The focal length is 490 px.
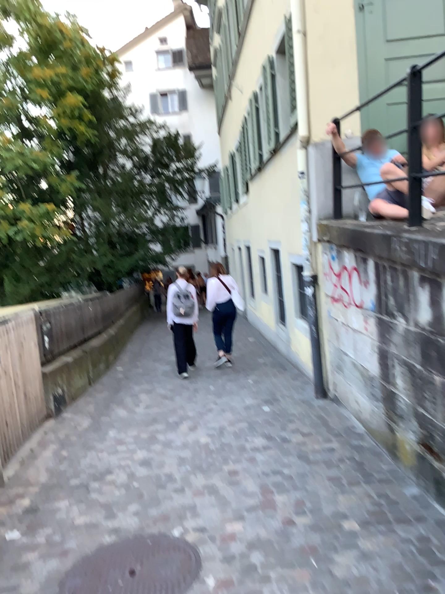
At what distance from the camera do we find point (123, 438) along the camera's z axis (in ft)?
15.5

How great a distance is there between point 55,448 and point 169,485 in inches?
62.9

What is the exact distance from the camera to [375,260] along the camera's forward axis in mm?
3469

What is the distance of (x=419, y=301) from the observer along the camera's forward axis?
2846 mm

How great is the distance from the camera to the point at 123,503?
336 centimetres

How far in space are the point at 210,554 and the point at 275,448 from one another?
1.50 metres

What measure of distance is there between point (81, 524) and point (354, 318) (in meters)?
2.57

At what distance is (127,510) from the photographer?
3.25m

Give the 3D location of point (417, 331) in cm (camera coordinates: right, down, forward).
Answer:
(116, 24, 292)

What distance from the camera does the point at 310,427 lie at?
4.46m

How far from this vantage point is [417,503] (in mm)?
2904

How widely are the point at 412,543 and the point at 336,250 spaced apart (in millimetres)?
2575

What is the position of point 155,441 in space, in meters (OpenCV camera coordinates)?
(-0.61, 1.39, 4.56)

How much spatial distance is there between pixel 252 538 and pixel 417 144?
2.54 m

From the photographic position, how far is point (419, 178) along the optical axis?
3037 mm

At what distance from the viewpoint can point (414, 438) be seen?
306 centimetres

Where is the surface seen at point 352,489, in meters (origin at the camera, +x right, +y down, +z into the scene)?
(0.84, 1.28, 3.16)
